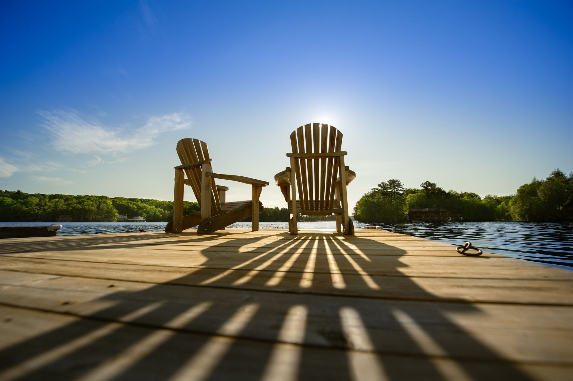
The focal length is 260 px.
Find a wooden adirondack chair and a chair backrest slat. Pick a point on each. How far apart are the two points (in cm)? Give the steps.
Wooden adirondack chair: pixel (317, 177), depth ≈ 225.0 cm
Chair backrest slat: pixel (315, 169), depth ≈ 222.8 cm
Difference in the image plane ≈ 6.9 cm
Depth difference = 225.0 - 222.8 = 2.2 cm
Distance = sqrt(difference in the image plane^2 + depth difference^2) = sqrt(6.9^2 + 2.2^2) = 7.2 cm
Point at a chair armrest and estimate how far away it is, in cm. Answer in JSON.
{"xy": [238, 179], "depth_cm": 237.6}
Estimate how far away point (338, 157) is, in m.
2.140
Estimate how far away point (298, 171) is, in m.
2.194
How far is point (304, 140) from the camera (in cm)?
216.3
